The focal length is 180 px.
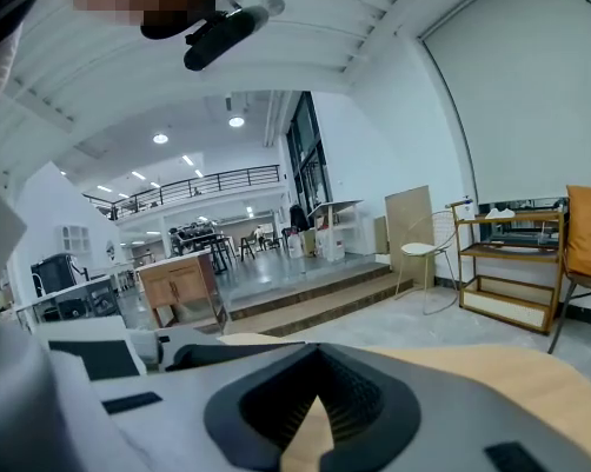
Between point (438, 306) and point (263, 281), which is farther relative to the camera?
point (263, 281)

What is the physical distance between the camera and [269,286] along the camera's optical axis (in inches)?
78.40

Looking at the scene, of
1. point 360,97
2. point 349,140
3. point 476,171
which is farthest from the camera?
point 349,140

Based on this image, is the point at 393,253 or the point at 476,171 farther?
the point at 393,253

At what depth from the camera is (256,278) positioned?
2328 mm

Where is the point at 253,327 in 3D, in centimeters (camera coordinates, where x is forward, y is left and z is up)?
(132.4, 35.3, -73.4)

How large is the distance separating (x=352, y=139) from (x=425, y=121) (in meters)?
1.29

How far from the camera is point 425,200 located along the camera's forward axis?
146.4 cm

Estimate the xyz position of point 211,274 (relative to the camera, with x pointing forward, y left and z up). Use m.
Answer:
(1.663, 0.833, -0.366)

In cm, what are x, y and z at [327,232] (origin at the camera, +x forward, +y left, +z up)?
(244.1, -44.7, 5.3)

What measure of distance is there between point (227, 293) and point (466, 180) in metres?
2.61

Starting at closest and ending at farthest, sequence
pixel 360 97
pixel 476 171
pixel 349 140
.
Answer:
pixel 476 171
pixel 360 97
pixel 349 140

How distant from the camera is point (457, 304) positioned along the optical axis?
3.330 ft

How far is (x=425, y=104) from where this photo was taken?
120.4cm

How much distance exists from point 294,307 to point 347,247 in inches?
62.58

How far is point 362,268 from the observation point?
1992mm

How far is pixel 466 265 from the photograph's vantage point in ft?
3.55

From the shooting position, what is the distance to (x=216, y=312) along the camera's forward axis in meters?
1.53

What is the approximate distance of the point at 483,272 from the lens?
96.0 cm

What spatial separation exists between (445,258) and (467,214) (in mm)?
685

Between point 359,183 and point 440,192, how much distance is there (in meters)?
1.33

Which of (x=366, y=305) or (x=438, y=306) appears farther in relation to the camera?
(x=366, y=305)

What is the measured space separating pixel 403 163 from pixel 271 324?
205.6cm
